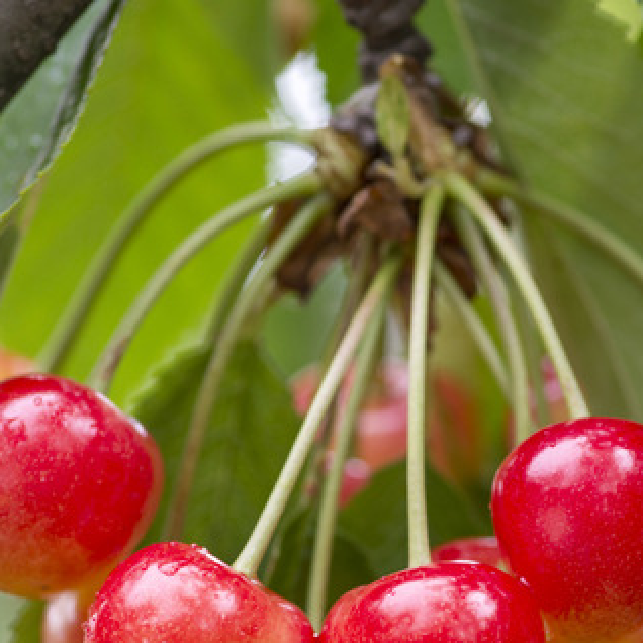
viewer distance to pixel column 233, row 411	244 millimetres
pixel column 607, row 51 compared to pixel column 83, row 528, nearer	pixel column 83, row 528
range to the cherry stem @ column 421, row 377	217 millimetres
